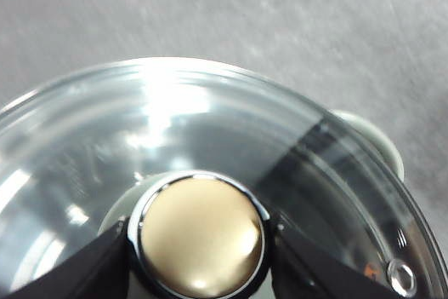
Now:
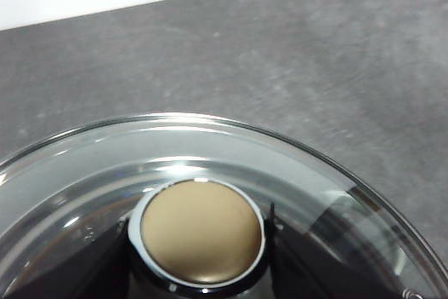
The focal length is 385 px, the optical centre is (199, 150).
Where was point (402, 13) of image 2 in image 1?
out of view
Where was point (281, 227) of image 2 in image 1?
on the gripper
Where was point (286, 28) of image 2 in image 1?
out of view
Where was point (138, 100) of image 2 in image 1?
[111, 20]
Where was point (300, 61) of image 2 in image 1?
out of view
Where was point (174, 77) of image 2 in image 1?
out of view
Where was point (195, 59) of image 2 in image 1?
out of view
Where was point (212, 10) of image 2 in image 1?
out of view
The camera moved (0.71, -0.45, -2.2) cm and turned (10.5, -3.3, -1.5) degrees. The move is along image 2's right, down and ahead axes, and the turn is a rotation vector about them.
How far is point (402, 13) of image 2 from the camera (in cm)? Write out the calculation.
Match in image 1: out of view, so can't triangulate
Depth ≈ 71.4 cm
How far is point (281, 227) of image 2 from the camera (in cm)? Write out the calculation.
Match in image 1: it moves with the camera, so can't triangulate
Depth ≈ 11.9 cm
